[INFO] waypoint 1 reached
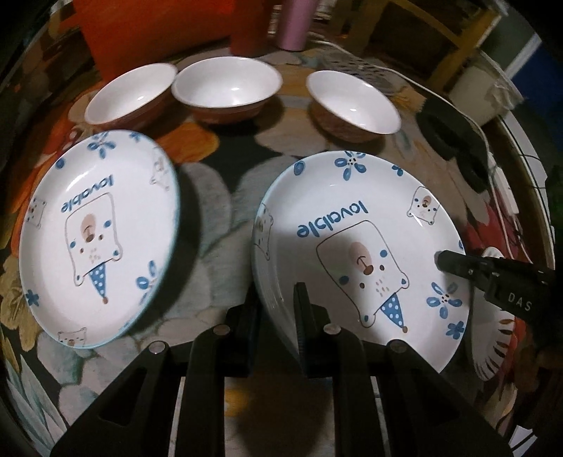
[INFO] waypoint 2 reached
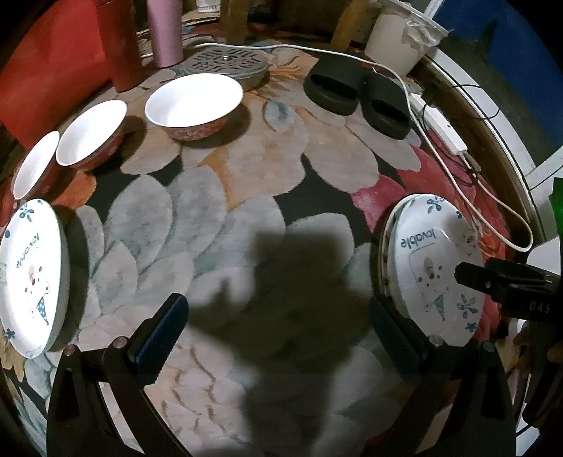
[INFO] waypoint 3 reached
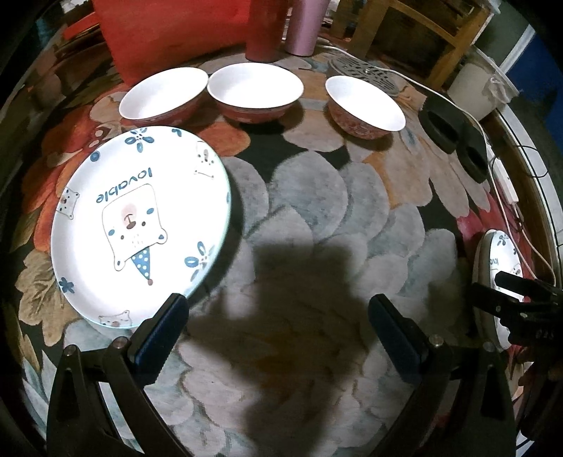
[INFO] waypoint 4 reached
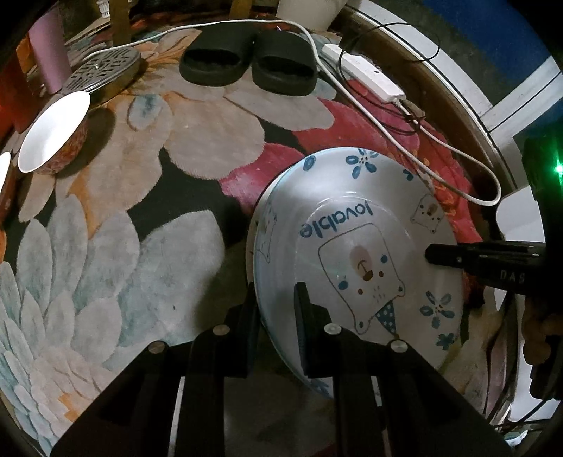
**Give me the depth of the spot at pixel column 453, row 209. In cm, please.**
29.1 centimeters

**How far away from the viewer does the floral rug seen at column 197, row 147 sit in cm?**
19.5 centimeters

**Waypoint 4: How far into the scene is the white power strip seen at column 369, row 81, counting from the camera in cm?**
30.5 centimeters

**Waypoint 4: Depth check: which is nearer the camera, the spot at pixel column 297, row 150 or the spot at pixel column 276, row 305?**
The spot at pixel column 276, row 305

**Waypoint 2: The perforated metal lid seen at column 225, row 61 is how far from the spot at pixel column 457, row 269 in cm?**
40.2 centimeters

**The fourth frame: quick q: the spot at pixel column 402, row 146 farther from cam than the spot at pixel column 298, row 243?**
Yep

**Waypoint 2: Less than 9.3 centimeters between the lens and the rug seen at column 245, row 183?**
Nope

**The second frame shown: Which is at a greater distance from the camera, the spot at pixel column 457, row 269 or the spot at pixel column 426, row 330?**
The spot at pixel column 426, row 330

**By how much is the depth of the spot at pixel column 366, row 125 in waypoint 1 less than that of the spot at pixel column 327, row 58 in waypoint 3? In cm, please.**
12.0 centimeters

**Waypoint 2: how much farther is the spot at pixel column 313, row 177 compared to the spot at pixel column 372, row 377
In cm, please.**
6.9 centimeters

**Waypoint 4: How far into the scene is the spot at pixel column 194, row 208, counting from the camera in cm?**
17.7 centimeters

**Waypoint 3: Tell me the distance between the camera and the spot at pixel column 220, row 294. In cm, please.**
16.9 centimeters

